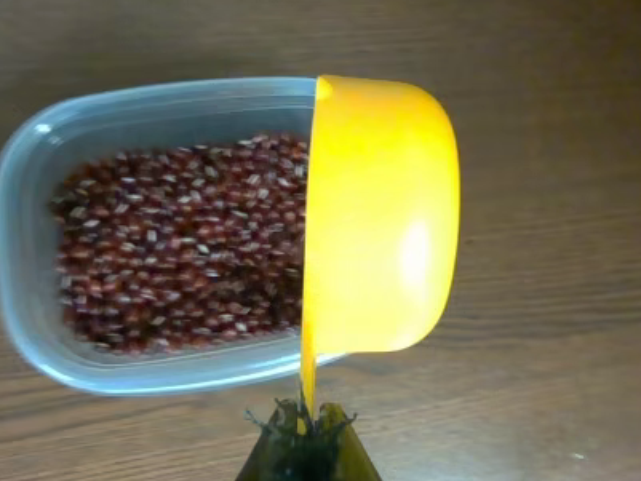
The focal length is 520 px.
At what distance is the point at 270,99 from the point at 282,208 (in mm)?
50

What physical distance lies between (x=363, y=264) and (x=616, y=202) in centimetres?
28.4

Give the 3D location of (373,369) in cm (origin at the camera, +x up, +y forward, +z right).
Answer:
(-6.8, 27.5, 2.8)

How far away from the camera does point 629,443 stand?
291 millimetres

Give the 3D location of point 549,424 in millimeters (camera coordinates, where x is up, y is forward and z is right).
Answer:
(-101, 286, 126)

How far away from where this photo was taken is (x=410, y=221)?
0.10 meters

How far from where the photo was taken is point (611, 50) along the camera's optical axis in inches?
13.77

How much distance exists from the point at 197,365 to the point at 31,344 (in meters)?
0.06

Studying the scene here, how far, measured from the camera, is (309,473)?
71mm

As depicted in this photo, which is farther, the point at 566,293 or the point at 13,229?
the point at 566,293

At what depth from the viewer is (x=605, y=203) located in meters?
0.32

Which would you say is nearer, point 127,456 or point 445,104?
point 127,456

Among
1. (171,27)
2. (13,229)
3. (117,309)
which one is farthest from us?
(171,27)

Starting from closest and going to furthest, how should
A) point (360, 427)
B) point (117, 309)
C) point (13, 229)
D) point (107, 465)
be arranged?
point (13, 229) → point (117, 309) → point (107, 465) → point (360, 427)

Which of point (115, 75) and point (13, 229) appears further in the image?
point (115, 75)

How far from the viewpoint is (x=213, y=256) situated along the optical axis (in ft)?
0.77

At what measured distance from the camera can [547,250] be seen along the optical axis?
0.31 m

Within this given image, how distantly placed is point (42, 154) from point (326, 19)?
0.628ft

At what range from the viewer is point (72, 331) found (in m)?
0.20

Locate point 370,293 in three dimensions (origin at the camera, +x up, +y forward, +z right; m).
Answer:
(-0.011, 0.105, 0.010)

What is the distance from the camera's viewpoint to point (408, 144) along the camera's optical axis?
0.351 ft

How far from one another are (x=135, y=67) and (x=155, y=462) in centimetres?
20.9

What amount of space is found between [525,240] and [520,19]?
151 mm
